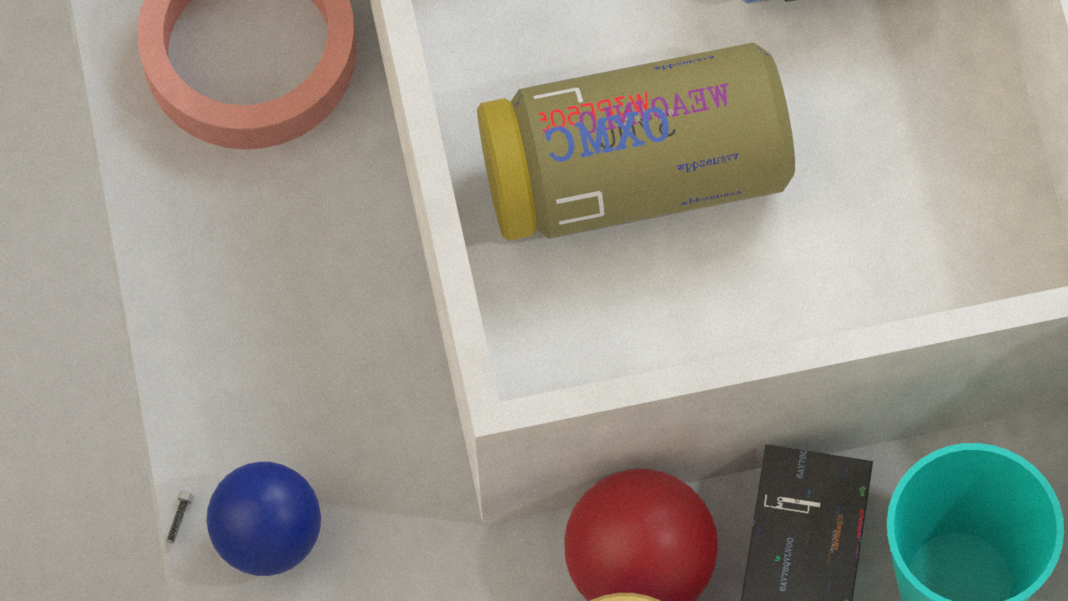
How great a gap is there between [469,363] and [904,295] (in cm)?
23.7

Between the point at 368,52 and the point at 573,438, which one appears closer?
the point at 573,438

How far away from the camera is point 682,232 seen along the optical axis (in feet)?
5.896

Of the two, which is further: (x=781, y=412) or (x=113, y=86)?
(x=113, y=86)

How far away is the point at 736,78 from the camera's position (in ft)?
5.741

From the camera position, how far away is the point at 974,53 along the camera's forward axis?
1826mm

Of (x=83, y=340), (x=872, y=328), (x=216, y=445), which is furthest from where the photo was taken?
(x=83, y=340)

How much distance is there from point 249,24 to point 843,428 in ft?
1.126

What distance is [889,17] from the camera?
1834 millimetres

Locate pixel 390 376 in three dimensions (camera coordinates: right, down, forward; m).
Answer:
(-0.064, 0.034, 1.778)

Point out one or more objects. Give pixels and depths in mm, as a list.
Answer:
- cup [974, 527]: 1735 mm

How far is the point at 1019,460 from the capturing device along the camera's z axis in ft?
5.475

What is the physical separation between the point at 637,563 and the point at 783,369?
107 millimetres

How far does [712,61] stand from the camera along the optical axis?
1.759 meters

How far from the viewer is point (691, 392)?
5.398ft

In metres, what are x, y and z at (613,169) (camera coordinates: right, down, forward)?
(0.035, -0.058, 1.742)

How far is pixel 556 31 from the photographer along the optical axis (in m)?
1.834

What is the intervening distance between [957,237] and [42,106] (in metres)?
0.880
